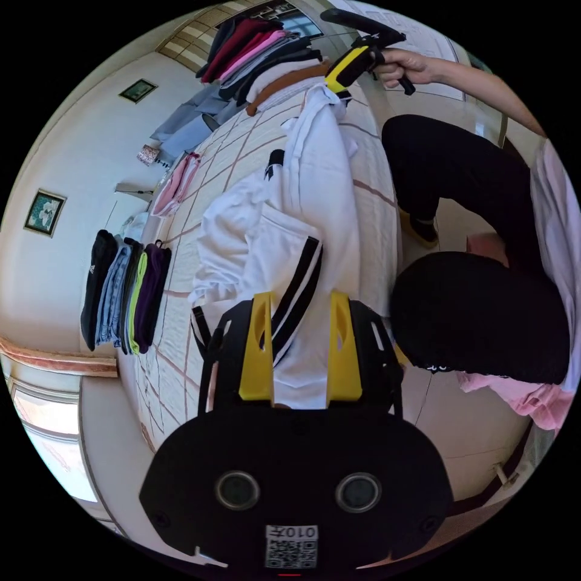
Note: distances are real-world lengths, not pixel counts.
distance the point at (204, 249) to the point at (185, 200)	50.4 cm
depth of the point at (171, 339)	40.6 cm
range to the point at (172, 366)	38.9 cm
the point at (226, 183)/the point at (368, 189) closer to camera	The point at (368, 189)
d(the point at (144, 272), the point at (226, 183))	42.4 cm
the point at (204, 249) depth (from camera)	31.0 cm
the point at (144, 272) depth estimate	47.1 cm
